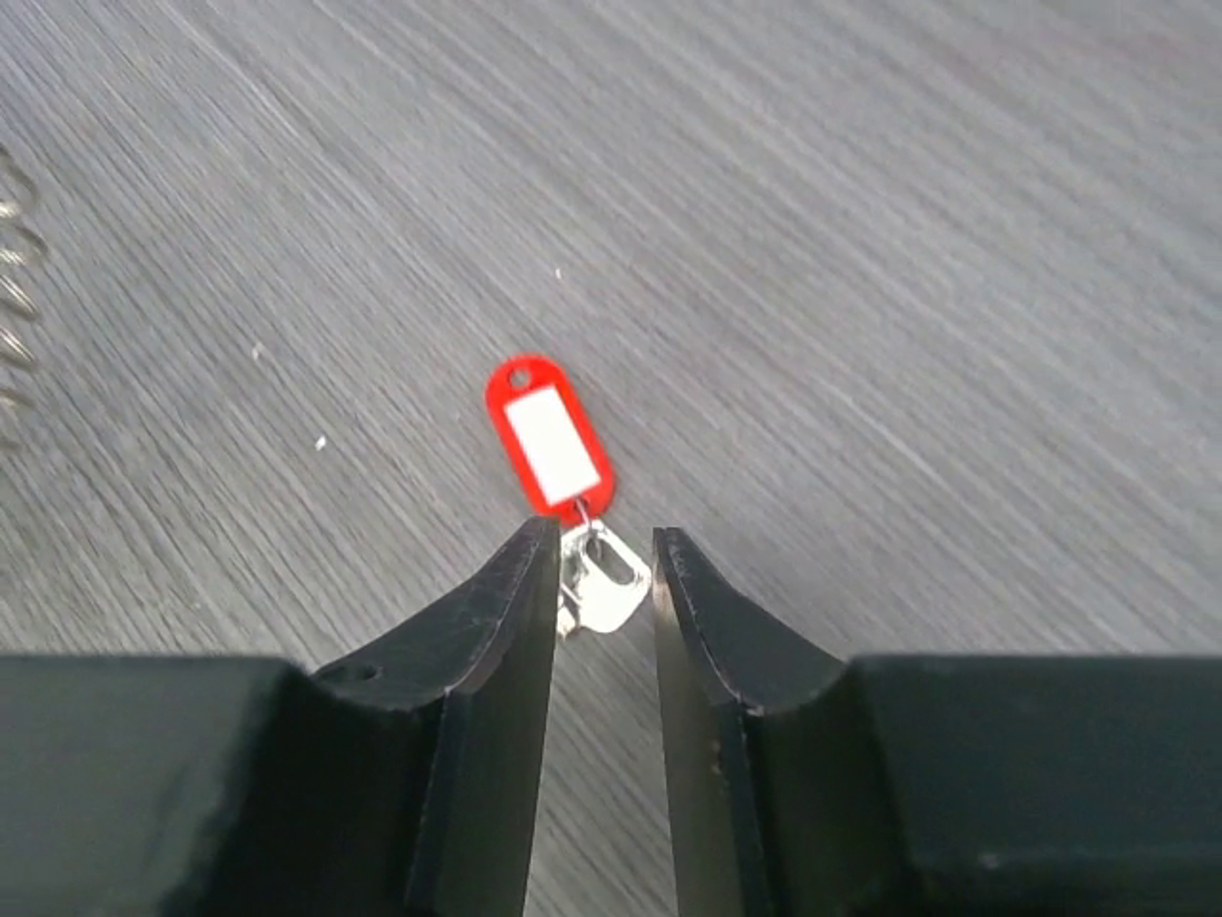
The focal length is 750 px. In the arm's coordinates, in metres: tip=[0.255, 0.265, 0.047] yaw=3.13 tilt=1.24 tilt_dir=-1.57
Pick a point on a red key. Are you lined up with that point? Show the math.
Red key: at (554, 449)
Going straight down, the gripper lands at: (607, 582)
Error right in the image ≈ -0.013 m
Error up in the image ≈ 0.033 m
Image right, in the arm's axes = (cos(yaw), sin(yaw)) = (cos(3.13), sin(3.13)) = (-1.000, 0.012)
Image up, in the arm's axes = (-sin(yaw), cos(yaw)) = (-0.012, -1.000)
Move = error right * image right + error up * image up = -0.013 * (-1.000, 0.012) + 0.033 * (-0.012, -1.000) = (0.013, -0.033) m
New position = tip + move = (0.255, 0.265) + (0.013, -0.033) = (0.268, 0.232) m
Length of the move = sqrt(0.013^2 + (-0.033)^2) = 0.035 m
Lined up (within 0.02 m)? 0.035 >= 0.02, so no
